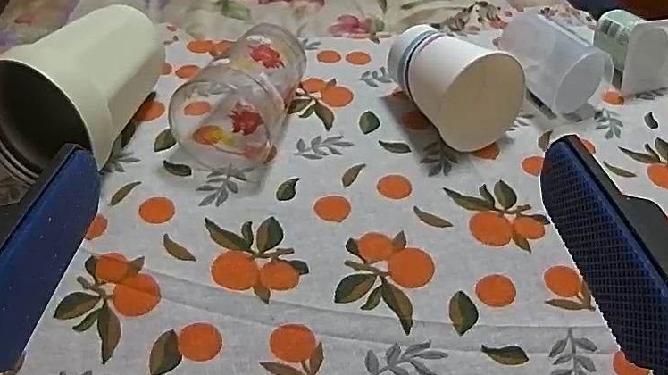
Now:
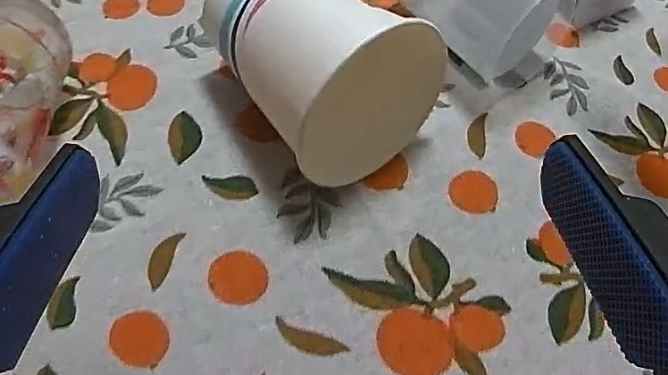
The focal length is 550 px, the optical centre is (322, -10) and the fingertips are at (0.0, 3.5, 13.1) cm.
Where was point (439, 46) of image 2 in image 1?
[521, 77]
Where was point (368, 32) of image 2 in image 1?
[482, 58]
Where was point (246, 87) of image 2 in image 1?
[412, 91]
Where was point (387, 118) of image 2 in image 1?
[489, 117]
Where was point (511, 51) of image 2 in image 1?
[567, 92]
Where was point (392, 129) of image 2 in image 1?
[491, 124]
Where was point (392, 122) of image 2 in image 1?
[491, 120]
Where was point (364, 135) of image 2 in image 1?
[475, 119]
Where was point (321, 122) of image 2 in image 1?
[451, 104]
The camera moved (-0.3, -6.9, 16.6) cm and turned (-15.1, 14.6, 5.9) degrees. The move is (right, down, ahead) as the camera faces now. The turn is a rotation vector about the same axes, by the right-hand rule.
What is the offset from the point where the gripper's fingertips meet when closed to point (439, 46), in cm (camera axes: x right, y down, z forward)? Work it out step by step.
Match in image 1: (521, 77)
Lens distortion: small
With the camera's turn undone = (521, 77) rotated by (15.1, -14.6, -5.9) degrees = (372, -83)
Shift in y = -83 - 46 = -129 px
Pixels from centre = -83 - (-10) = -73 px
Depth = (focal length × move down - pixels from centre × move ahead) / shift = (550 × (-6.9) - (-73) × 16.6) / (-129) = (-3795 - (-1211.8)) / (-129) = -2583.2 / (-129) = 20.0 cm
Right of the camera = (x - centre x) × depth / focal length = (439 - 322) × 20.0 / 550 = 4.3 cm
Down from the camera = (y - centre y) × depth / focal length = (46 - (-10)) × 20.0 / 550 = 2.0 cm
From the fingertips = (right, down, depth) - fingertips = (4.3, 2.0, 20.0) - (0.0, 3.5, 13.1) = (4.3, -1.5, 6.9) cm
If I closed now, would that point be between the fingertips? no
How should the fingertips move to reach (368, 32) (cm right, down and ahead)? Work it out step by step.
Match in image 1: (482, 58)
Lens distortion: small
With the camera's turn undone = (482, 58) rotated by (15.1, -14.6, -5.9) degrees = (336, -97)
Shift in y = -97 - 32 = -129 px
Pixels from centre = -97 - (-10) = -87 px
Depth = (focal length × move down - pixels from centre × move ahead) / shift = (550 × (-6.9) - (-87) × 16.6) / (-129) = (-3795 - (-1444.2)) / (-129) = -2350.8 / (-129) = 18.2 cm
Right of the camera = (x - centre x) × depth / focal length = (368 - 322) × 18.2 / 550 = 1.5 cm
Down from the camera = (y - centre y) × depth / focal length = (32 - (-10)) × 18.2 / 550 = 1.4 cm
From the fingertips = (right, down, depth) - fingertips = (1.5, 1.4, 18.2) - (0.0, 3.5, 13.1) = (1.5, -2.1, 5.1) cm
If I closed now, would that point be between the fingertips? no
